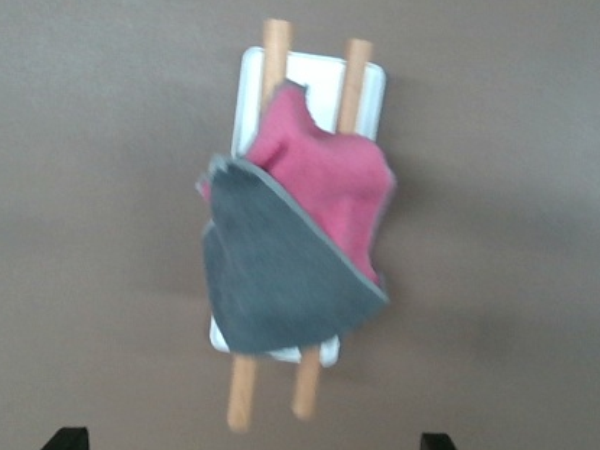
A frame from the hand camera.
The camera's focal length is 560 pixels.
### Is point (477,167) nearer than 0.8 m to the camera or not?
yes

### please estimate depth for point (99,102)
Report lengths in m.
0.438 m

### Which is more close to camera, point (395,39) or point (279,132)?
point (279,132)

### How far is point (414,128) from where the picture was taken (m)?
0.437 m

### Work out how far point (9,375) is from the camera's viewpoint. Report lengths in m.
0.475 m

